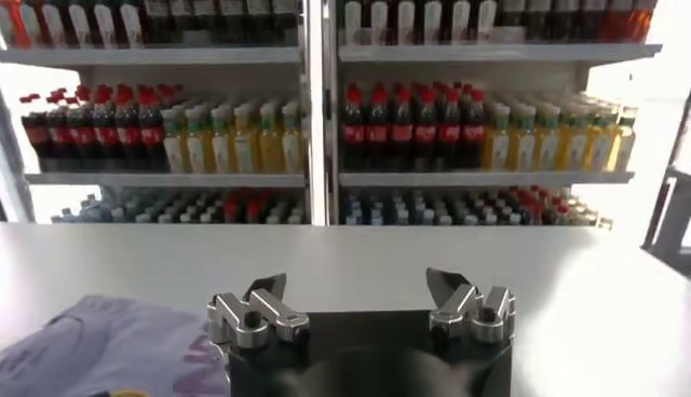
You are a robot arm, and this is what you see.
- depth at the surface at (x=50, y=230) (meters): 0.56
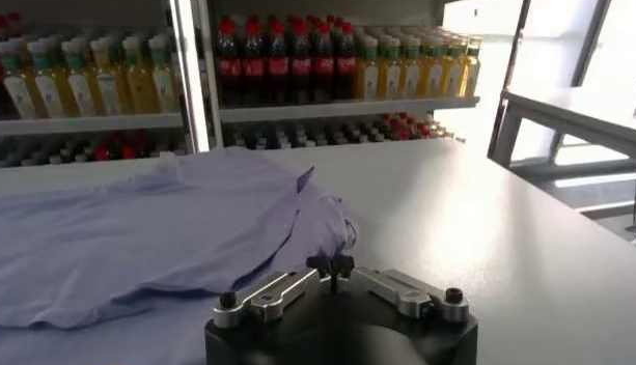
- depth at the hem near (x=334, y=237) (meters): 0.34
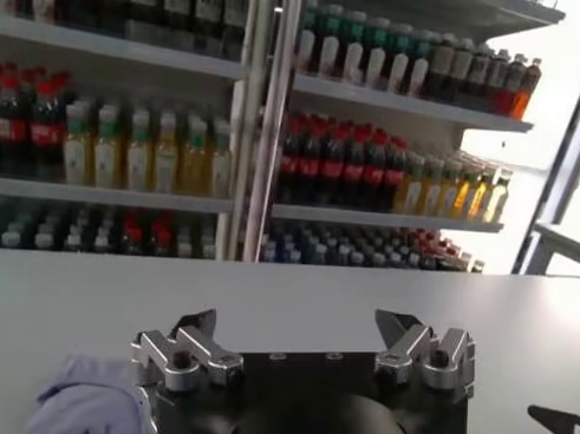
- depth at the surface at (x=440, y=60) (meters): 1.19
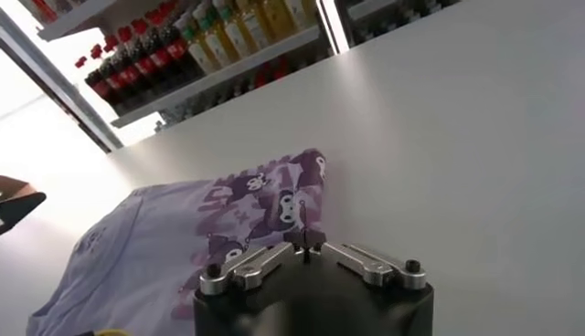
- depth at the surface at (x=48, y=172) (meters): 2.36
